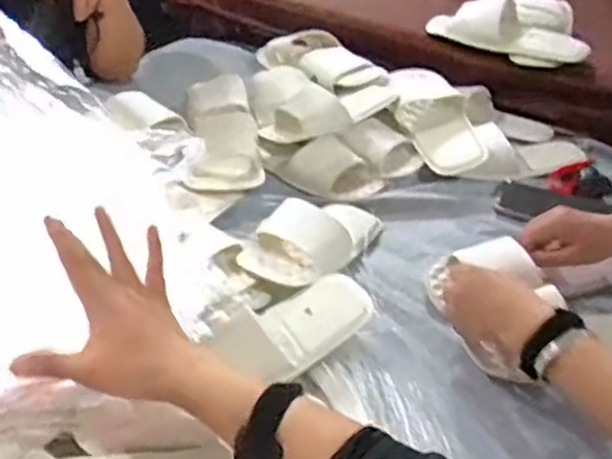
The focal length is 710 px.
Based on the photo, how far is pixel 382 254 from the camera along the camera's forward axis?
0.86 meters

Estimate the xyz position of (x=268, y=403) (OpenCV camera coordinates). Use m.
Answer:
(-0.025, 0.118, 0.478)

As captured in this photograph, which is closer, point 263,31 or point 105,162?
point 105,162

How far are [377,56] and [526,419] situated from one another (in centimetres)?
75.3

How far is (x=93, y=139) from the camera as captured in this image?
686mm

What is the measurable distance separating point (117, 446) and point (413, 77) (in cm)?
73.7

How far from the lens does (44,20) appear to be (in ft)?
3.81

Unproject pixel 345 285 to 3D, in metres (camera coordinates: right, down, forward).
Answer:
(0.041, 0.060, 0.762)

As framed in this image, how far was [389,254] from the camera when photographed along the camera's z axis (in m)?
0.87

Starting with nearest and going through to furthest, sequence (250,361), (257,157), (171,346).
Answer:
(171,346) < (250,361) < (257,157)

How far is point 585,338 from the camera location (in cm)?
63.0

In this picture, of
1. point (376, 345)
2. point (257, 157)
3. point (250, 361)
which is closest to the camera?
point (250, 361)

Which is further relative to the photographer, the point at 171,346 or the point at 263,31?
the point at 263,31

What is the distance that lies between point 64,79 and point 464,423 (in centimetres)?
50.9

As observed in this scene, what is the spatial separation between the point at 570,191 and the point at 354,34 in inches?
19.70

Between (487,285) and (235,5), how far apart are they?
2.676ft

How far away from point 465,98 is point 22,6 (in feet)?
2.35

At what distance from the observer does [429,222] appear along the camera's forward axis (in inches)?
36.61

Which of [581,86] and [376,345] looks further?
[581,86]

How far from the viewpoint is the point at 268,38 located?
4.097 ft

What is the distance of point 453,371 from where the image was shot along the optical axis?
0.74 meters

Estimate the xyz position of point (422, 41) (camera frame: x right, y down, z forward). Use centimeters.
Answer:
(19.0, -30.7, 117.6)

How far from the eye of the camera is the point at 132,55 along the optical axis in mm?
1189
